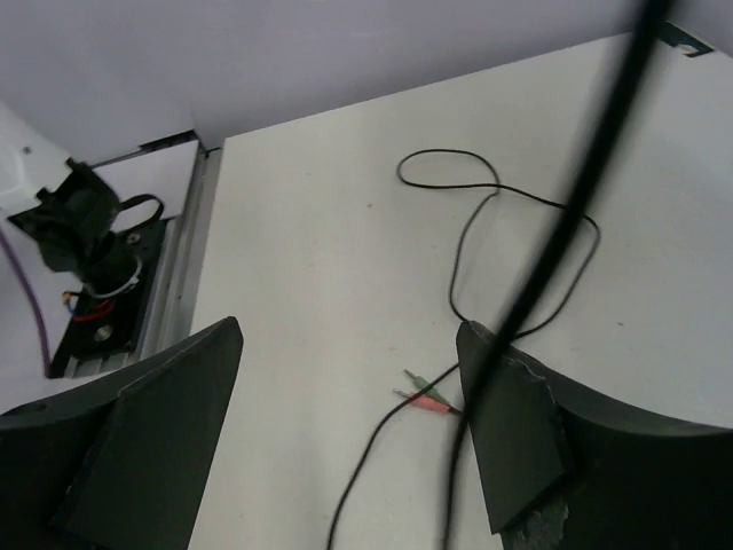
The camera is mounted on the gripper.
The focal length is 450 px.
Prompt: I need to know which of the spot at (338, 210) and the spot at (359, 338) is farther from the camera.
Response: From the camera's viewpoint, the farther of the spot at (338, 210) and the spot at (359, 338) is the spot at (338, 210).

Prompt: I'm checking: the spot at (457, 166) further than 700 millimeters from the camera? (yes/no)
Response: no

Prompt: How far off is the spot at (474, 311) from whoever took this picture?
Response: The spot at (474, 311) appears at a camera distance of 406 millimeters.

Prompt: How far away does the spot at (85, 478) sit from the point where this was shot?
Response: From the viewpoint of this photo, the spot at (85, 478) is 66 millimeters away.

